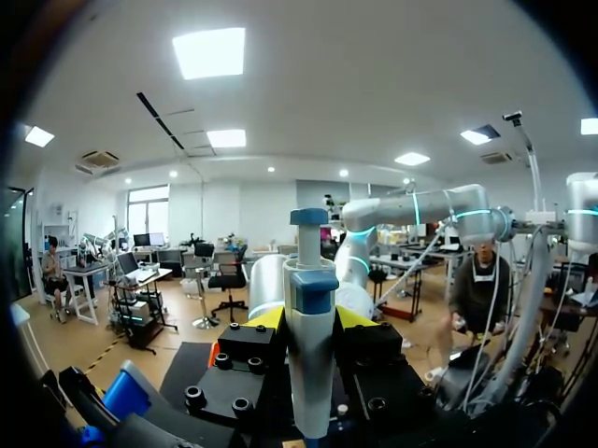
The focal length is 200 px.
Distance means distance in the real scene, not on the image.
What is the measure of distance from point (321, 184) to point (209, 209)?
3.17 metres

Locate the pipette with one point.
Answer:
(308, 281)

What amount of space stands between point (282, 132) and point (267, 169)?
1.70 metres

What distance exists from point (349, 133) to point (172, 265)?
16.421 ft

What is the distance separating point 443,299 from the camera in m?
2.56

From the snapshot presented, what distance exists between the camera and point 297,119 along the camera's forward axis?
2.40 m

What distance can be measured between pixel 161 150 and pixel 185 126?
3.382 feet

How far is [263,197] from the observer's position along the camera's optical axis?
509.5cm

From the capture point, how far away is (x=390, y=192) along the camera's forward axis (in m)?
5.91

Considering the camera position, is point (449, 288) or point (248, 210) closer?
point (449, 288)

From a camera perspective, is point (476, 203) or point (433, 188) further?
point (433, 188)

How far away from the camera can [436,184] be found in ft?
17.56

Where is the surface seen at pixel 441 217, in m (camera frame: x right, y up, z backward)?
(0.408, 0.049, -0.512)

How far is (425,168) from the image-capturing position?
4.34 m

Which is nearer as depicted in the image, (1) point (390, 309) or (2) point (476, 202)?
(2) point (476, 202)

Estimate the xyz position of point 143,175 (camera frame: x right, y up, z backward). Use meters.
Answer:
(-3.889, 1.366, -3.313)

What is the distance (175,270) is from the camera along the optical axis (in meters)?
4.21

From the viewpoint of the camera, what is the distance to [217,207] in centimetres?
475.3
